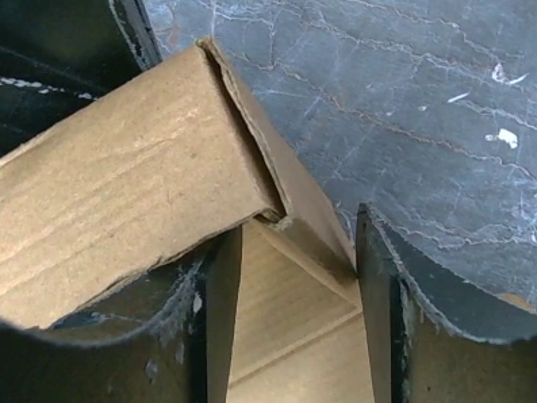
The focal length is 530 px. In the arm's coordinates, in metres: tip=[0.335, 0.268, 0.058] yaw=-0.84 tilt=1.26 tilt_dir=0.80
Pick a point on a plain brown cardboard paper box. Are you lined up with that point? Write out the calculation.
Plain brown cardboard paper box: pixel (176, 158)
Going straight down, the gripper lands at: (296, 221)
Offset right in the picture: about -0.014 m
Offset up in the picture: about 0.001 m
Picture right, in the arm's axes = (cos(yaw), sin(yaw)) = (cos(-0.84), sin(-0.84)) = (0.667, -0.745)
Picture up, in the arm's axes = (-sin(yaw), cos(yaw)) = (0.745, 0.667)
Move = offset right * picture right + offset up * picture up = -0.014 * (0.667, -0.745) + 0.001 * (0.745, 0.667) = (-0.009, 0.011) m
New position = tip + move = (0.335, 0.268) + (-0.009, 0.011) = (0.326, 0.279) m
Length of the move = sqrt((-0.009)^2 + 0.011^2) = 0.014 m
Lined up (within 0.02 m)? 0.014 < 0.02, so yes
